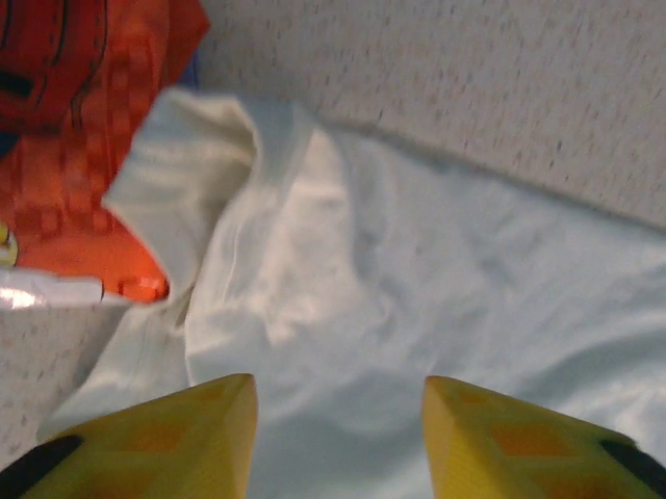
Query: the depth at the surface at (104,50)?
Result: Maybe 0.134 metres.
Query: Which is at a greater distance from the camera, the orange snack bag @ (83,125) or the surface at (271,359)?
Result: The surface at (271,359).
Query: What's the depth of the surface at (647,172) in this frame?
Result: Estimated at 0.247 metres.
